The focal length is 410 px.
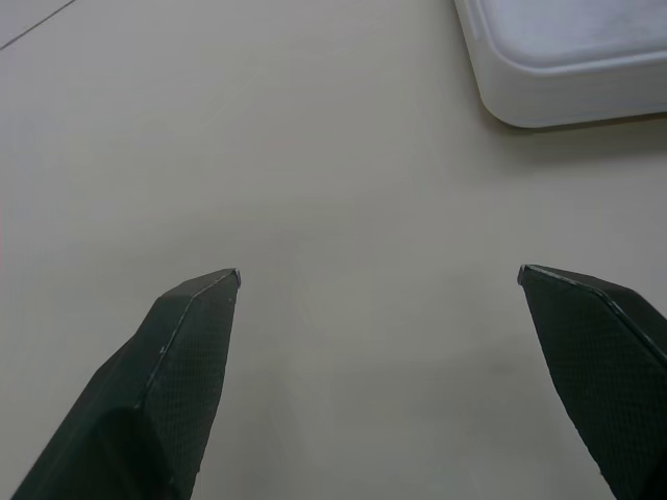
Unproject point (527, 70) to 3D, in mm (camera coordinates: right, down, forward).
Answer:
(61, -57, 126)

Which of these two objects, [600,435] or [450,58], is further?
[450,58]

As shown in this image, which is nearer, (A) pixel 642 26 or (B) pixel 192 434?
(B) pixel 192 434

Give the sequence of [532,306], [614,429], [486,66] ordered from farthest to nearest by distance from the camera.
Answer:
[486,66] → [532,306] → [614,429]

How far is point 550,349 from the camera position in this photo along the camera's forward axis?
3.50 inches

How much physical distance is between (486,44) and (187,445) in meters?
0.15

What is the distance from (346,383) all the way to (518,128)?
0.11 m

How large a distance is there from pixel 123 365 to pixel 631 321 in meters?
0.08

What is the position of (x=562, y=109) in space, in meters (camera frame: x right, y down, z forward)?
(0.075, -0.046, 0.132)

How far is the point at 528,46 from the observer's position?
130mm

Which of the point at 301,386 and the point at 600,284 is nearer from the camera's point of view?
the point at 600,284

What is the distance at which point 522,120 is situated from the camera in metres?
0.14

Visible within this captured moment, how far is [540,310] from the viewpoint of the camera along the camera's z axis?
92 millimetres

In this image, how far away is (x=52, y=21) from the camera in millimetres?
250

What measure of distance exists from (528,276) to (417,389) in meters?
0.04

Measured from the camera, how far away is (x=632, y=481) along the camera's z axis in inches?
2.53

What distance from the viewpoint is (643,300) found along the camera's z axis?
0.07 m

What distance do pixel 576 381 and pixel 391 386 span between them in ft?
0.14

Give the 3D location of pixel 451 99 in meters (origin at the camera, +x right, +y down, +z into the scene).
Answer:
(0.047, -0.060, 0.161)

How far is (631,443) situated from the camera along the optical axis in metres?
0.06

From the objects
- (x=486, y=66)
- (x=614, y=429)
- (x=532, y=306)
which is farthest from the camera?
(x=486, y=66)

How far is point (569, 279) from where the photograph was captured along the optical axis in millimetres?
81
